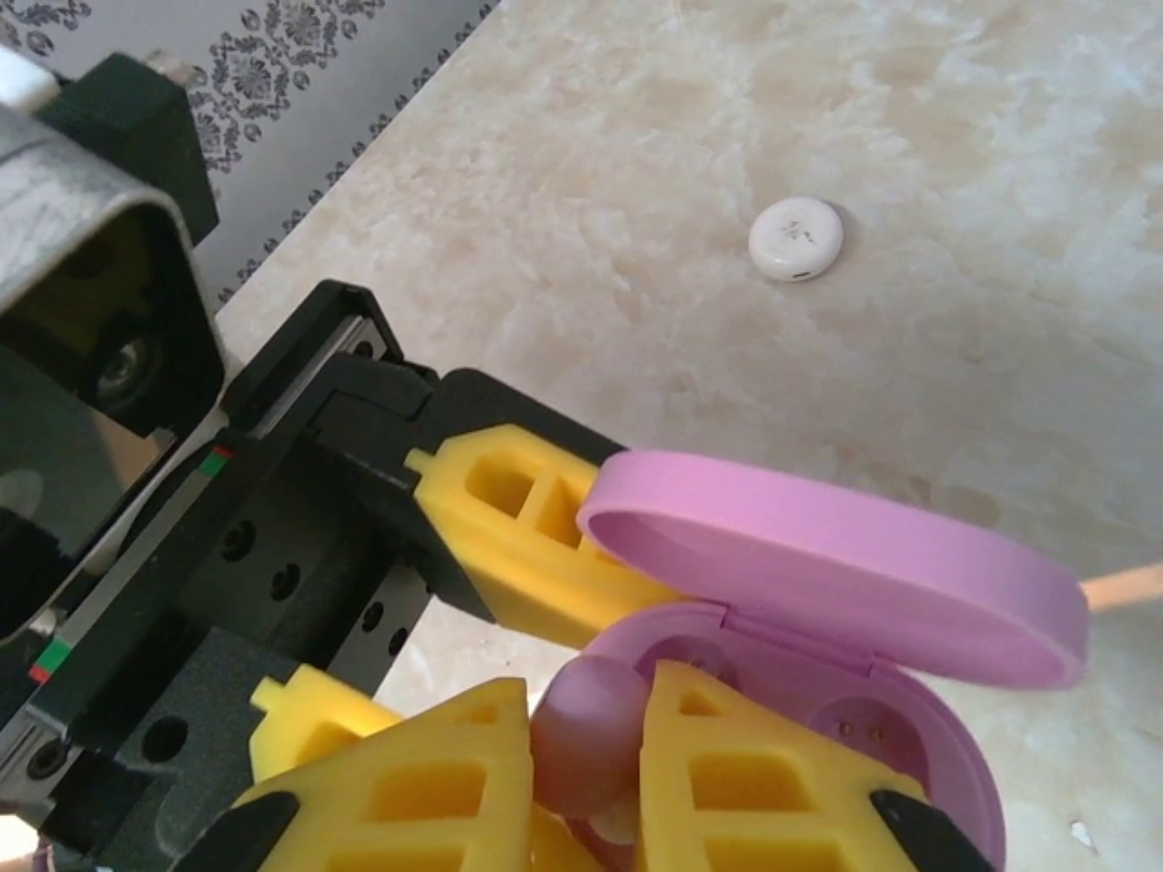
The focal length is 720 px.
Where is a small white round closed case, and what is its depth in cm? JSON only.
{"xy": [796, 238], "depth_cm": 38.0}
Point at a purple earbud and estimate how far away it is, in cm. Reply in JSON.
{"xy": [586, 727], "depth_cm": 8.0}
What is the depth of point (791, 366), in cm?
37.5
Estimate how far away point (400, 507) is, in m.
0.121
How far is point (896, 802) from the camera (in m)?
0.061
